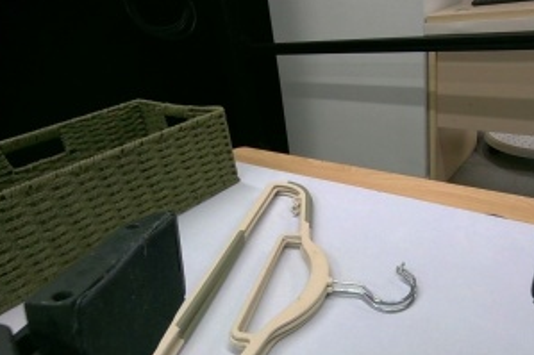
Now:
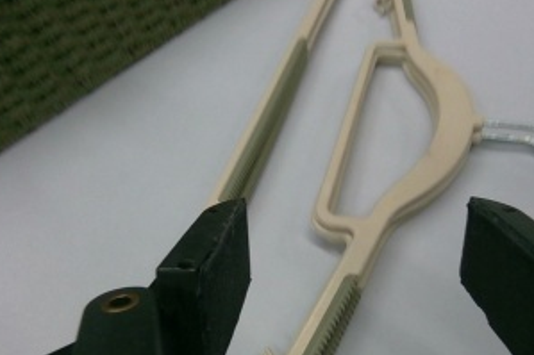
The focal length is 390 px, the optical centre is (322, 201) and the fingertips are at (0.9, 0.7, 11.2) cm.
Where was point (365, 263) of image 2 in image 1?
out of view
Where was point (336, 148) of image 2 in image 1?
[250, 296]
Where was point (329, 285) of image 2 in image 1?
out of view
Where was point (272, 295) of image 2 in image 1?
out of view
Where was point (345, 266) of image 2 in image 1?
out of view
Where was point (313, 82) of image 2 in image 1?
[245, 257]
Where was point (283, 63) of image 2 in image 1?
[227, 245]
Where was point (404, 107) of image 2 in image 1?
[296, 273]
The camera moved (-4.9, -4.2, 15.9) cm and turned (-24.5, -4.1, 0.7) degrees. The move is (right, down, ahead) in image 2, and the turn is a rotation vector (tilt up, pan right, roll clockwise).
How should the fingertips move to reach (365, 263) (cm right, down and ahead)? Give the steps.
Match in image 1: out of view, so can't triangulate
Estimated depth ≈ 17.5 cm
Right of the camera = (x − centre x) × depth / focal length = (365 − 322) × 17.5 / 390 = 1.9 cm
Down from the camera = (y − centre y) × depth / focal length = (263 − 201) × 17.5 / 390 = 2.8 cm
From the fingertips = (right, down, depth) − fingertips = (1.9, 2.8, 17.5) − (0.9, 0.7, 11.2) = (1.0, 2.1, 6.3) cm
Between the fingers? no
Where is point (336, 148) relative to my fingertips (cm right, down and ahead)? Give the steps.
Match in image 1: (250, 296)
Lens distortion: small
Corrected for the turn = (250, 296) rotated by (24.5, 4.1, -0.7) degrees = (280, 127)
Shift in x = 280 − 336 = -56 px
Pixels from centre = 280 − 322 = -42 px
Depth = (focal length × move right − pixels from centre × move ahead) / shift = (390 × (-4.9) − (-42) × 15.9) / (-56) = (-1911 − (-667.8)) / (-56) = -1243.2 / (-56) = 22.2 cm
Right of the camera = (x − centre x) × depth / focal length = (336 − 322) × 22.2 / 390 = 0.8 cm
Down from the camera = (y − centre y) × depth / focal length = (148 − 201) × 22.2 / 390 = -3.0 cm
From the fingertips = (right, down, depth) − fingertips = (0.8, -3.0, 22.2) − (0.9, 0.7, 11.2) = (-0.1, -3.7, 11.0) cm
Between the fingers? no
